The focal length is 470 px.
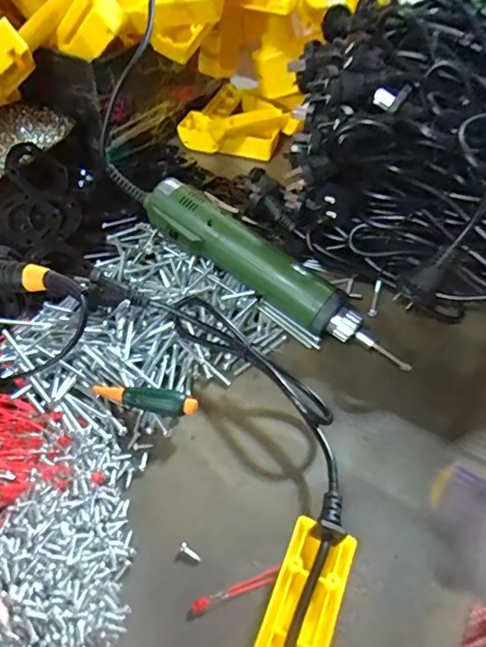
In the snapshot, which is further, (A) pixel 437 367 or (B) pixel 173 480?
(A) pixel 437 367

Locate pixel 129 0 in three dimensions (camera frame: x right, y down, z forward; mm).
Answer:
(-105, -293, 445)

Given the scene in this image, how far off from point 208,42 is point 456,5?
0.831ft

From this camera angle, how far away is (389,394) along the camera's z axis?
0.359 meters

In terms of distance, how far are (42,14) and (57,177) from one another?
0.501 ft

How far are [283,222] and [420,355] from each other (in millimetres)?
163

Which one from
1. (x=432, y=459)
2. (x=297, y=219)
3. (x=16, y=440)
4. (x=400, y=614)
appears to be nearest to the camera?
(x=400, y=614)

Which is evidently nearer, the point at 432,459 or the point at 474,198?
the point at 432,459

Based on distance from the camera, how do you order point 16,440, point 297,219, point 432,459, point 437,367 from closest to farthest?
point 16,440 < point 432,459 < point 437,367 < point 297,219

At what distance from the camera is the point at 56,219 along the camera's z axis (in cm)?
41.9

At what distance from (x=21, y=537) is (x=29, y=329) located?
162 millimetres

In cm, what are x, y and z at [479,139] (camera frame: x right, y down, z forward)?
(17.4, -13.5, 38.0)

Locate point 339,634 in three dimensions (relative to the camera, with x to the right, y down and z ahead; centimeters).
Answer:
(5.1, 16.7, 24.3)

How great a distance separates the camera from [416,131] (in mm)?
381

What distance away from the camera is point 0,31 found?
0.374 m

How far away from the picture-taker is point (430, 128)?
0.376 m

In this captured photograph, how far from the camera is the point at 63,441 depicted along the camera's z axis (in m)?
0.297

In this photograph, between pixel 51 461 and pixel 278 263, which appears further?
pixel 278 263

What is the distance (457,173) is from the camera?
0.385 metres

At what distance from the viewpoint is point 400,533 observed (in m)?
0.285

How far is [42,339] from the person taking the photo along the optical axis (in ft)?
1.128

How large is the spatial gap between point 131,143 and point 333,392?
369mm

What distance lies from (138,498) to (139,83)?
434 millimetres
